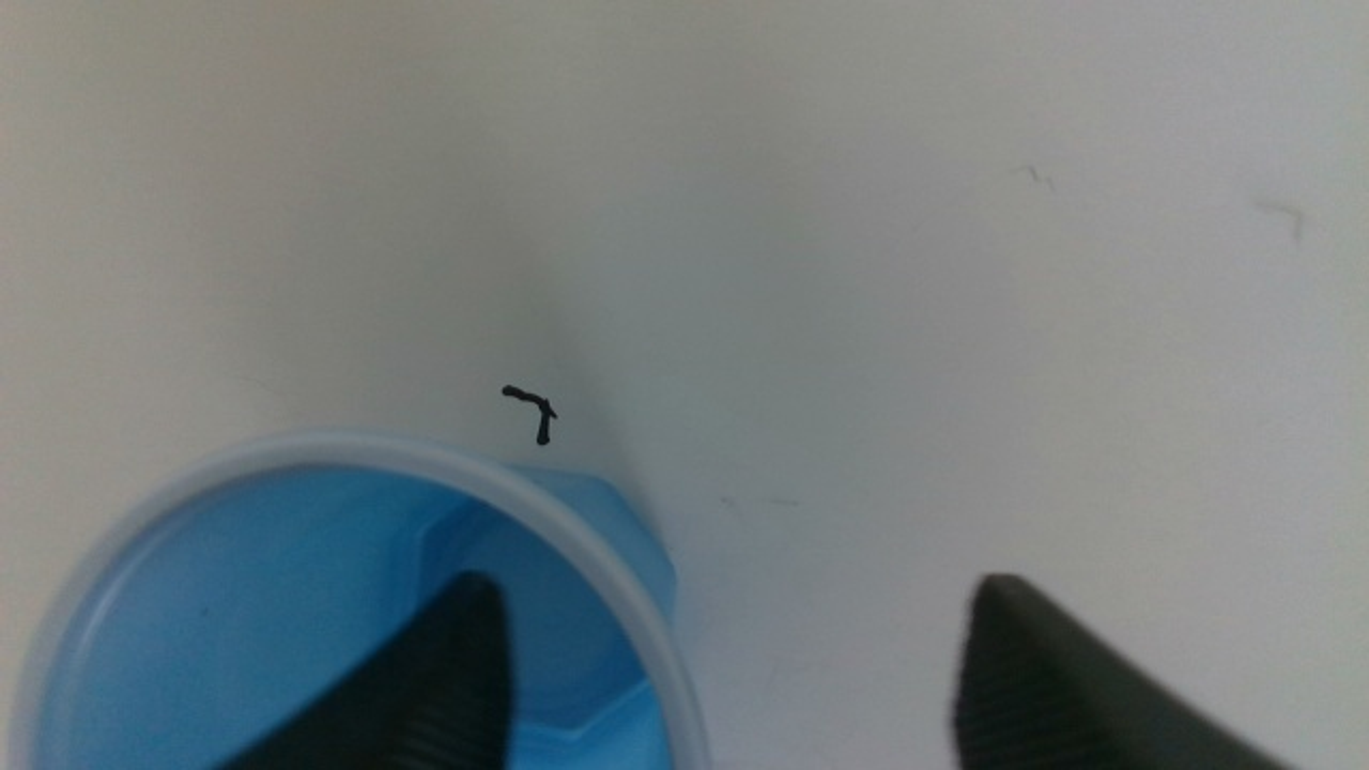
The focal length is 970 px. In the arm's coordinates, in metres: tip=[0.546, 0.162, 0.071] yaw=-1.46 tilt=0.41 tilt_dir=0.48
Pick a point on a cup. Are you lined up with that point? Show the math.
Cup: at (343, 610)
Where the gripper would land: (771, 565)
Error right in the image ≈ -0.068 m
Error up in the image ≈ -0.006 m
Image right, in the arm's axes = (cos(yaw), sin(yaw)) = (cos(-1.46), sin(-1.46)) = (0.111, -0.994)
Image up, in the arm's axes = (-sin(yaw), cos(yaw)) = (0.994, 0.111)
Move = error right × image right + error up × image up = -0.068 × (0.111, -0.994) + (-0.006) × (0.994, 0.111) = (-0.014, 0.067) m
Target = tip + move = (0.546, 0.162) + (-0.014, 0.067) = (0.532, 0.229) m
Length of the move = √((-0.014)² + 0.067²) = 0.068 m
Lined up (within 0.02 m)? 0.068 ≥ 0.02, so no
